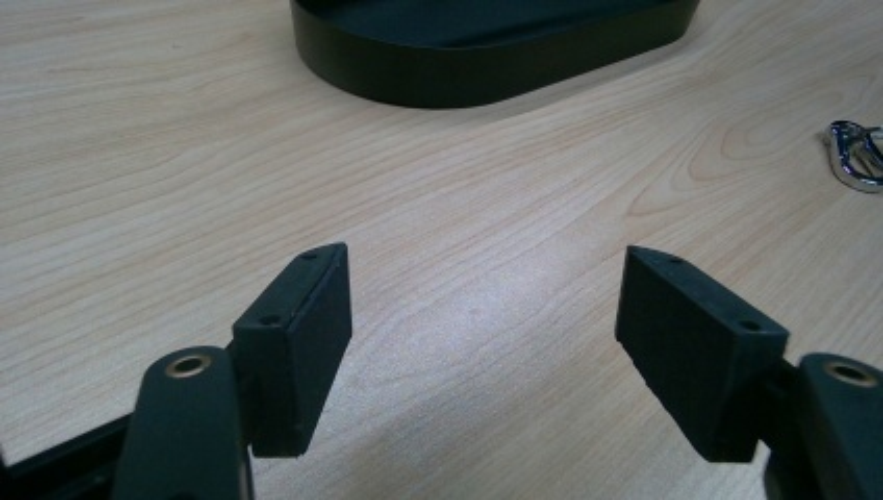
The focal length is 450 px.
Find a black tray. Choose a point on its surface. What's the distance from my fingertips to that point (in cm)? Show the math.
Where the fingertips would meet: pixel (480, 280), depth ≈ 11.4 cm
Black tray: pixel (409, 53), depth ≈ 20.5 cm
Ahead = object depth - fingertip depth = 20.5 - 11.4 = 9.1 cm
Right of the fingertips ≈ -2.4 cm
Down from the fingertips ≈ -9.7 cm
Total distance = √(ahead² + right² + down²) = √(9.1² + (-2.4)² + (-9.7)²) = 13.5 cm
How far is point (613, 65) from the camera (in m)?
0.271
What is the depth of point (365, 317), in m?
0.145
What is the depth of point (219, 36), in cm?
25.7
